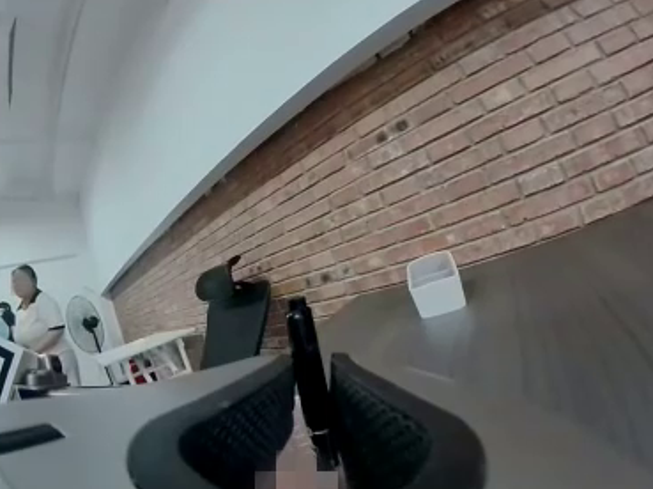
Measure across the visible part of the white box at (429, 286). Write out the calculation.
Physical size ≈ 9.2 cm
Edge pixels: (409, 293), (458, 277)
Size in the image = √((458 - 409)² + (293 - 277)²) = 52 px
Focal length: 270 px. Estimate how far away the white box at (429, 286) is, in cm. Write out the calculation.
Depth = focal length × physical size / size in the image = 270 × 9.2 / 52 = 47.8 cm
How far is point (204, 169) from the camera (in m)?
1.157
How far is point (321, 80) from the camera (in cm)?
77.6
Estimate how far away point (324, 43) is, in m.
0.718
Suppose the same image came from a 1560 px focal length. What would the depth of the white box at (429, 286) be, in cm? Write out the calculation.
Depth = focal length × physical size / size in the image = 1560 × 9.2 / 52 = 276.0 cm
